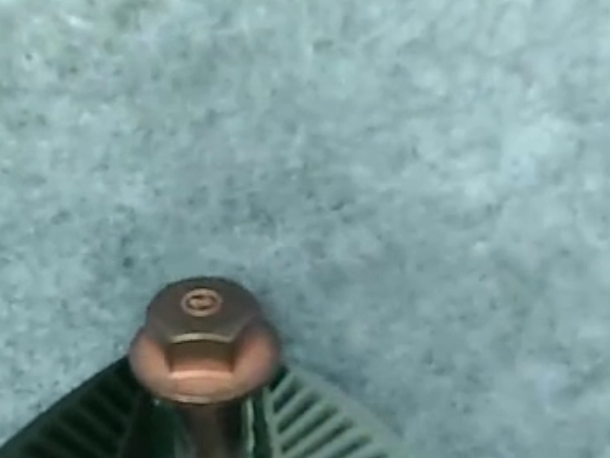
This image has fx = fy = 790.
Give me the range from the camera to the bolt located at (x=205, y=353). Around 4.0 in
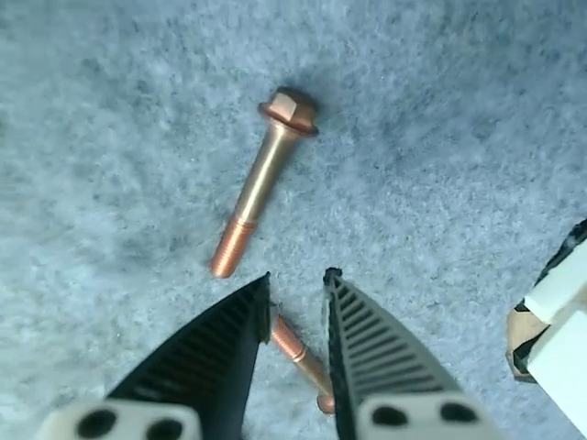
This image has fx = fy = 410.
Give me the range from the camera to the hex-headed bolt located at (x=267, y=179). Around 5.4 in
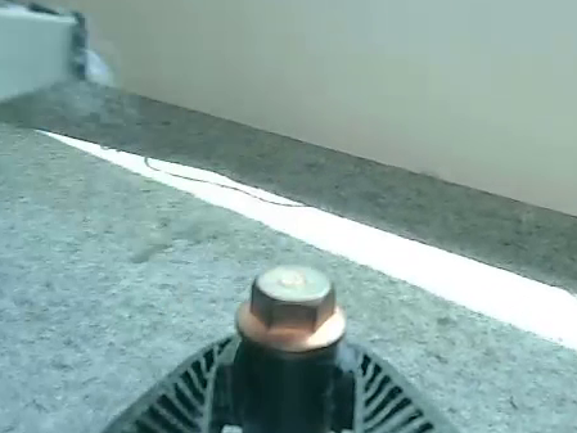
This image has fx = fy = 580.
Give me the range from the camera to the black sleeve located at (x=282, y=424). Around 4.4 in
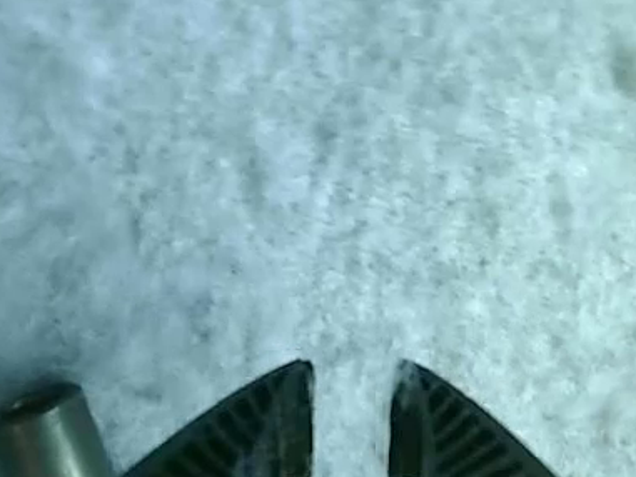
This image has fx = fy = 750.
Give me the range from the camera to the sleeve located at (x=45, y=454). Around 5.1 in
